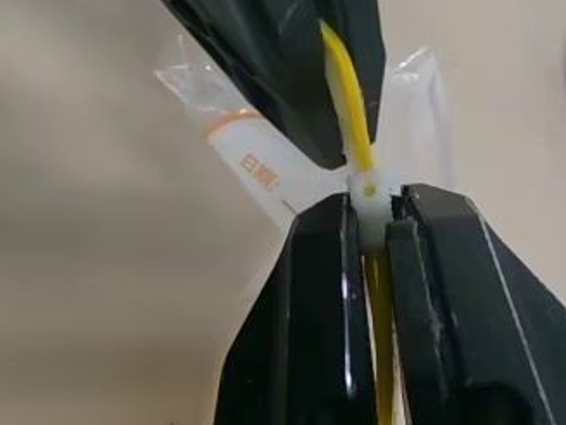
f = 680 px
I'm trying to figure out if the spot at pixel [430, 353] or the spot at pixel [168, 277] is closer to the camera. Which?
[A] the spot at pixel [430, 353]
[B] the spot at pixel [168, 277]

[A] the spot at pixel [430, 353]

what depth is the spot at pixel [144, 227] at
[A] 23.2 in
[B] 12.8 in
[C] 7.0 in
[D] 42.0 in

[C] 7.0 in

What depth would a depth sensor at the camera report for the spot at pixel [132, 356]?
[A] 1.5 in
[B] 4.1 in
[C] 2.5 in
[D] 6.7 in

[D] 6.7 in

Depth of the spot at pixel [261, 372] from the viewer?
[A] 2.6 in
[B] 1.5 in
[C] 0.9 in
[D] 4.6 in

[A] 2.6 in

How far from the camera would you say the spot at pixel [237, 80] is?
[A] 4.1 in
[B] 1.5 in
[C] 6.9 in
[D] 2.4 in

[A] 4.1 in

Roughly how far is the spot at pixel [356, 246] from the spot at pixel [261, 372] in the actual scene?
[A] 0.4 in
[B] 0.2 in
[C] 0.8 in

[C] 0.8 in

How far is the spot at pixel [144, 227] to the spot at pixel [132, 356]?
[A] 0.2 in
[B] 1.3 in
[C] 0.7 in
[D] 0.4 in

[B] 1.3 in

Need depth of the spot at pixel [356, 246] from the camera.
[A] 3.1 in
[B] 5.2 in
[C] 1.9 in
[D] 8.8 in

[A] 3.1 in

